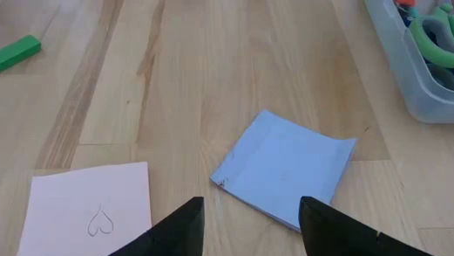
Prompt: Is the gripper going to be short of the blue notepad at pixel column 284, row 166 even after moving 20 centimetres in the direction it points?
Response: No

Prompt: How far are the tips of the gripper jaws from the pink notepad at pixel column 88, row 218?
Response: 11.2 centimetres

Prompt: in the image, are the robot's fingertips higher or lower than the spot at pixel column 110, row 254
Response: Higher

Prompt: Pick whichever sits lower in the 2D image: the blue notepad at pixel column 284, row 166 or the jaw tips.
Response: The jaw tips

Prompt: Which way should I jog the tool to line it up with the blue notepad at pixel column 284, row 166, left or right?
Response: Right

